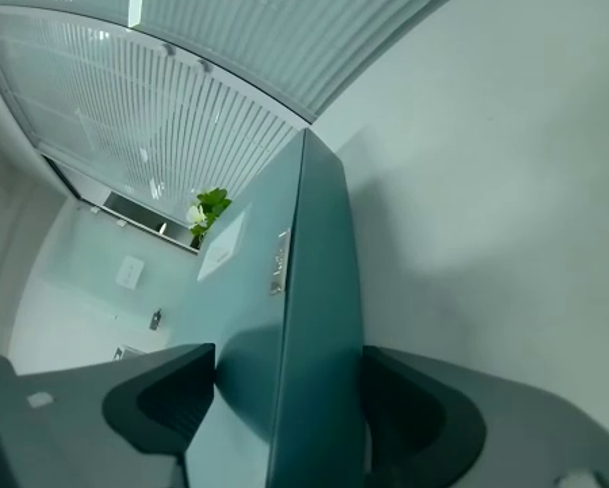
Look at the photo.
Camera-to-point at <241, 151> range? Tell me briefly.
Around 58.6 cm.
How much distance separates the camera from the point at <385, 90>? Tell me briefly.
It's 21.2 cm away.
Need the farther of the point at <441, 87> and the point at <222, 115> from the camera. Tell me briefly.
That's the point at <222, 115>.
